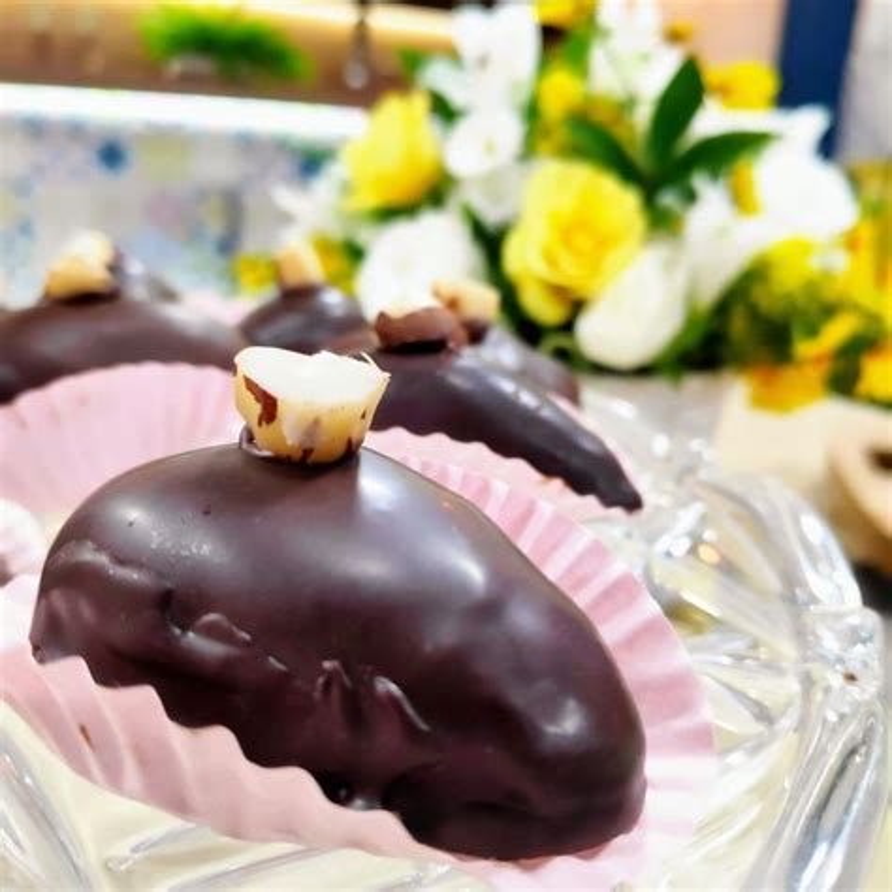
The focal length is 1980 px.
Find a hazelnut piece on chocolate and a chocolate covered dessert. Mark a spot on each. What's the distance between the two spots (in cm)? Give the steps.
Hazelnut piece on chocolate: at (307, 401), depth: about 16.6 cm
Chocolate covered dessert: at (352, 625), depth: about 16.1 cm
Gap in the image plane: about 1.9 cm
Depth gap = 16.6 - 16.1 = 0.5 cm
Straight-line distance = sqrt(gap in the image plane^2 + depth gap^2) = sqrt(1.9^2 + 0.5^2) = 2.0 cm
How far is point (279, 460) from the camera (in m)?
0.169
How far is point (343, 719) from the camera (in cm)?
16.0
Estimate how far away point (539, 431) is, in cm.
21.7
